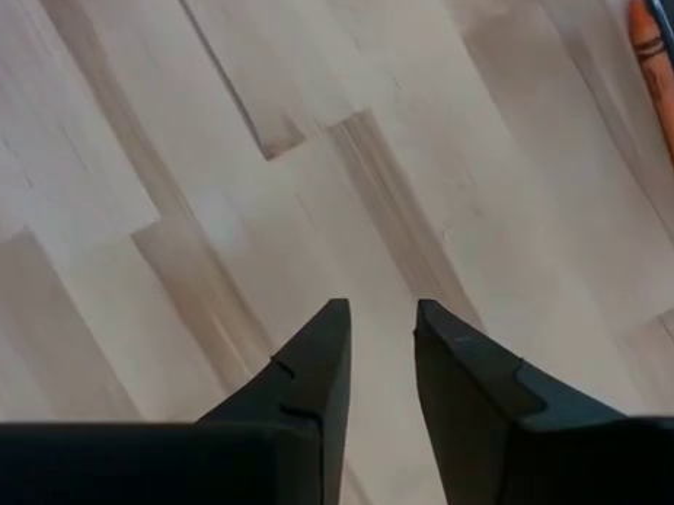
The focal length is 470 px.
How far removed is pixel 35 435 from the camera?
34 millimetres

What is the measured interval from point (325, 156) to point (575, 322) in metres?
0.119

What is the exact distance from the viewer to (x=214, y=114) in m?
0.176

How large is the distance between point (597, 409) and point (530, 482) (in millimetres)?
14

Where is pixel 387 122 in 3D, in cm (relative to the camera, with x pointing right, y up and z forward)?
(1.9, 4.9, 17.9)

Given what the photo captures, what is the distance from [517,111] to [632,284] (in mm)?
84

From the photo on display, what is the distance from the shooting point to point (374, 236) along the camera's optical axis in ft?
0.593

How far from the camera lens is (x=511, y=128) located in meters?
0.182

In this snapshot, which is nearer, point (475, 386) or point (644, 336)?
point (475, 386)

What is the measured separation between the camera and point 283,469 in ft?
0.114

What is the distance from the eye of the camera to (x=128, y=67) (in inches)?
6.82

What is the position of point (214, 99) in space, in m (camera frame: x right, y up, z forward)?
(-0.045, 0.057, 0.175)

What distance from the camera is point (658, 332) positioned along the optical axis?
0.188 meters

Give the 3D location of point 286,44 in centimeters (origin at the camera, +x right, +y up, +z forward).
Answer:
(-1.9, 7.8, 17.6)

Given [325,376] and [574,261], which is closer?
[325,376]

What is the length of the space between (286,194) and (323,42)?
0.059 meters

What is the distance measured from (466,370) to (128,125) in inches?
6.08

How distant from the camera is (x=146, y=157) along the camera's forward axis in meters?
0.175

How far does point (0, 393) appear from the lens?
0.177m

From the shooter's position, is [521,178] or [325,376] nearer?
[325,376]

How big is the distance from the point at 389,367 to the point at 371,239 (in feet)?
0.165
